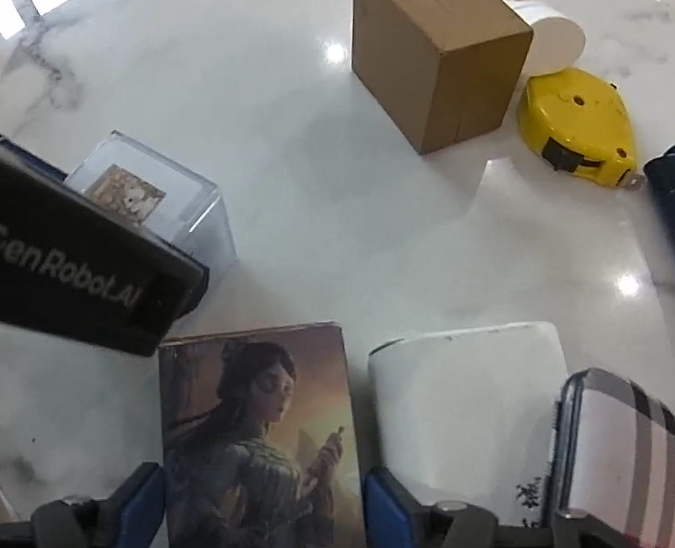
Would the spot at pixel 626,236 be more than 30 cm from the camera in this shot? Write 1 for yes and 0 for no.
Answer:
0
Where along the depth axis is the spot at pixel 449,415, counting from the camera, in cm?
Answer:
Maybe 15 cm.
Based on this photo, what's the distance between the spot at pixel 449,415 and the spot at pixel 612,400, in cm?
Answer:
It comes to 5 cm.
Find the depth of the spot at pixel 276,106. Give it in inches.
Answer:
9 in.
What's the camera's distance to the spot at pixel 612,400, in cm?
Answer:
13 cm or so.
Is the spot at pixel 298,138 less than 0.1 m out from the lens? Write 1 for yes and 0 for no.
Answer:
0
